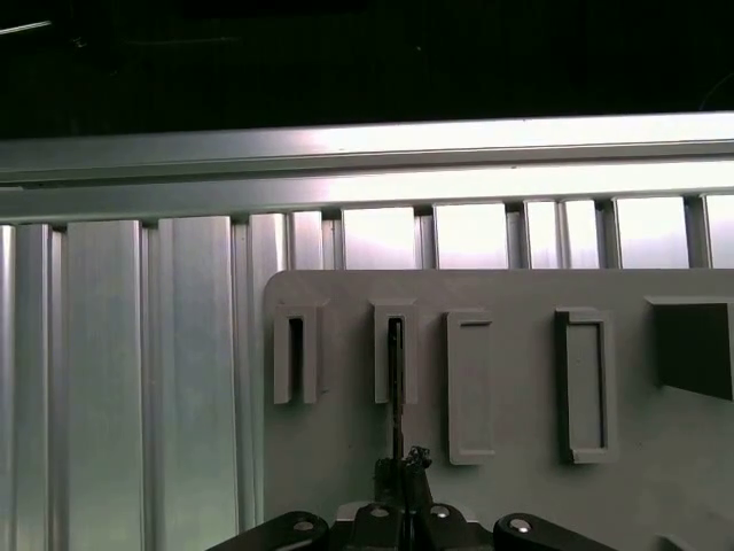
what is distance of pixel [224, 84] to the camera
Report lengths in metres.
0.937 metres
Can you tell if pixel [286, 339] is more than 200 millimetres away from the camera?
no
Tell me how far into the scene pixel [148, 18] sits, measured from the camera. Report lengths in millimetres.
943 millimetres
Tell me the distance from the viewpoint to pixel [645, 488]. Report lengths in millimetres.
183 millimetres
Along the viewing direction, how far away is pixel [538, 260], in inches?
7.6 inches
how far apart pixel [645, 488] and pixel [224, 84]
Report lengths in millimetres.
989 millimetres
